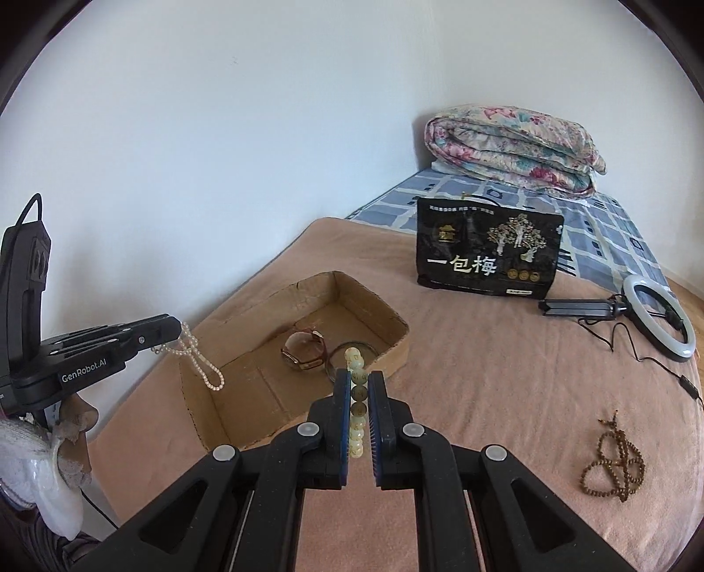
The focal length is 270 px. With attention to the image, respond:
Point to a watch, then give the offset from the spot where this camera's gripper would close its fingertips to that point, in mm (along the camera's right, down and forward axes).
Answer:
[304,352], offset (-69, 27, 229)

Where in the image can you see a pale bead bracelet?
[357,396]

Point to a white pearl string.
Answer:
(198,357)

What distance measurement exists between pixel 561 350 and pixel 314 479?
1.302 feet

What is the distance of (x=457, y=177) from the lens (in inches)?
36.32

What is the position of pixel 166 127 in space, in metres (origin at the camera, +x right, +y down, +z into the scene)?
(-0.292, -0.278, 0.275)

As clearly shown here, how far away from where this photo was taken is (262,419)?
28.9 centimetres

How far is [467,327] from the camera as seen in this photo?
0.368 meters

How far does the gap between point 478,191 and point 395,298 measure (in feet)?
2.122

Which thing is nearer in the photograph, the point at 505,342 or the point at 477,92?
the point at 505,342

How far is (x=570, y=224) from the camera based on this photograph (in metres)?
0.611

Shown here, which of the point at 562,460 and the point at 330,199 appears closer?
the point at 562,460

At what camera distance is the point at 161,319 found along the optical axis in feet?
0.548

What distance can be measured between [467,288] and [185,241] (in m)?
0.480

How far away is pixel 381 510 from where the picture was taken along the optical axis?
0.207 m

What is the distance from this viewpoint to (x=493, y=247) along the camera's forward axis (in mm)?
370

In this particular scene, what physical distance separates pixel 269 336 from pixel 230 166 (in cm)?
31.6

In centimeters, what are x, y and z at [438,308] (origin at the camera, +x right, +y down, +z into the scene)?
(12.9, 0.4, 40.4)

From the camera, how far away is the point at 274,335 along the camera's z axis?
1.270 feet

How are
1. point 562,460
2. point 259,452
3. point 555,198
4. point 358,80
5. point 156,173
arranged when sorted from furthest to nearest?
point 555,198 → point 358,80 → point 156,173 → point 562,460 → point 259,452
